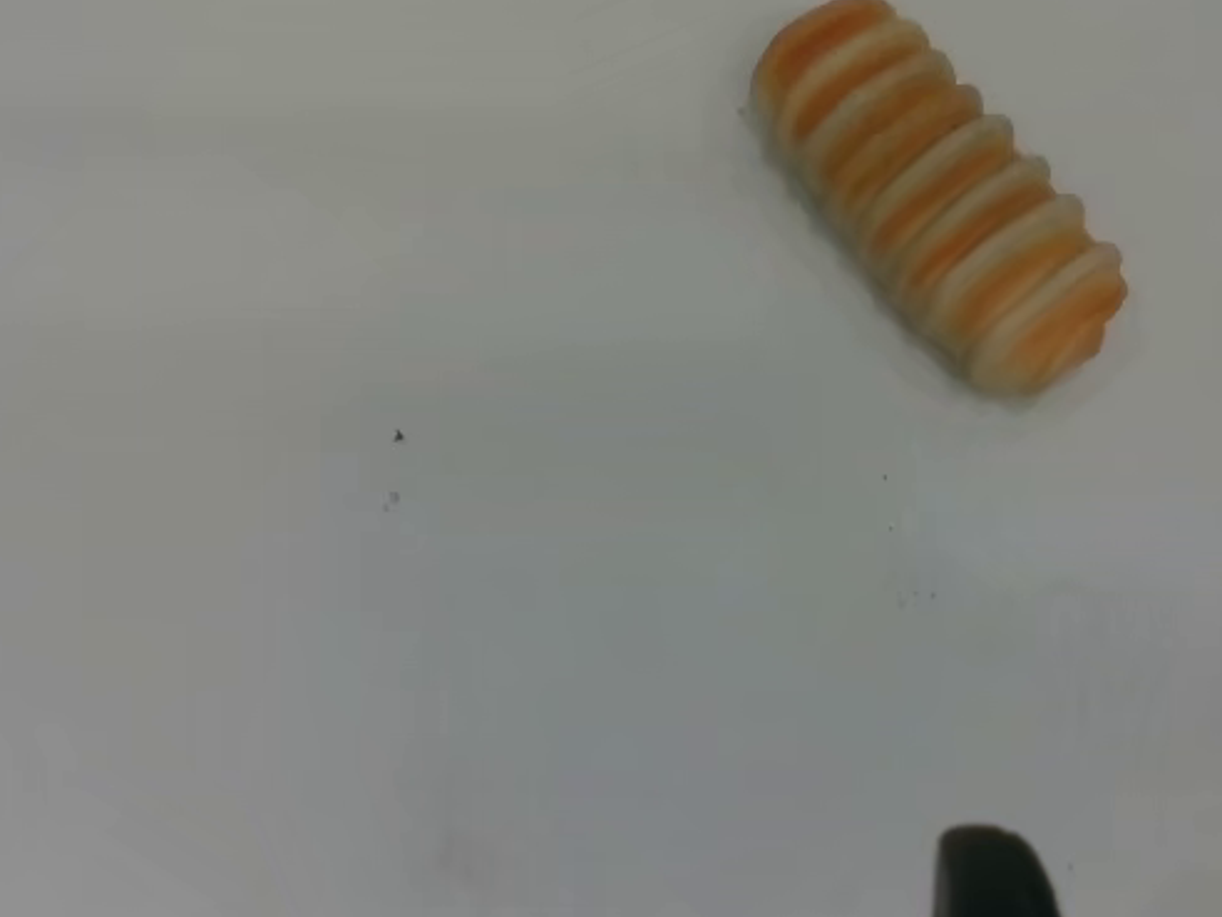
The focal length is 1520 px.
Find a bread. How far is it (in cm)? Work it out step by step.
Location: (940, 187)
Endpoints: (785, 25), (1078, 363)
Apparent size = sqrt((1078 - 785)**2 + (363 - 25)**2) = 447 px
Physical size ~ 14.6 cm
Depth = focal length * physical size / apparent size = 1520 * 14.6 / 447 = 49.6 cm
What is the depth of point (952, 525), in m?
0.478
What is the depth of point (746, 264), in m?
0.502
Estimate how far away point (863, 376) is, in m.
0.492
